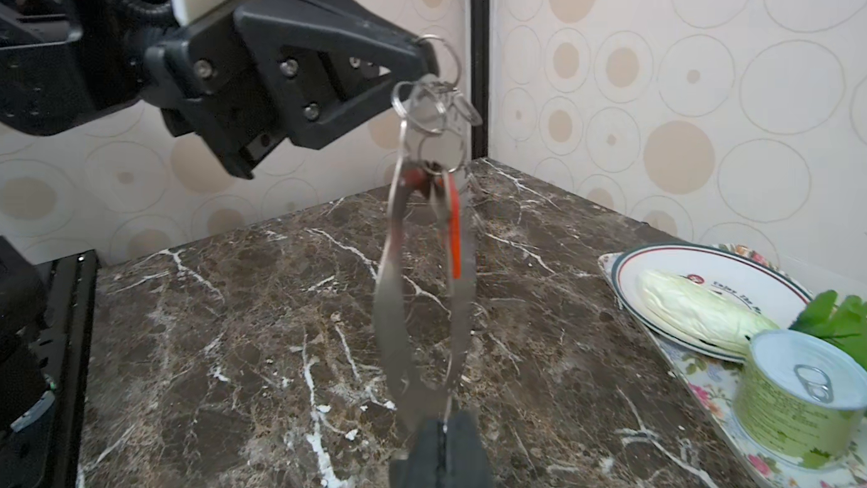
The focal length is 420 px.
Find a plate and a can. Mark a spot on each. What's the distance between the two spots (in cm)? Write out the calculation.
Plate: at (732, 275), depth ≈ 50.4 cm
Can: at (804, 395), depth ≈ 29.8 cm
Offset in the image plane ≈ 10.1 cm
Depth offset = 50.4 - 29.8 = 20.6 cm
Straight-line distance = √(offset in the image plane² + depth offset²) = √(10.1² + 20.6²) = 22.9 cm
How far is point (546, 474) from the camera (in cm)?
31.9
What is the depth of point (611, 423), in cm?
35.6
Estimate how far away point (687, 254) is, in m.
0.54
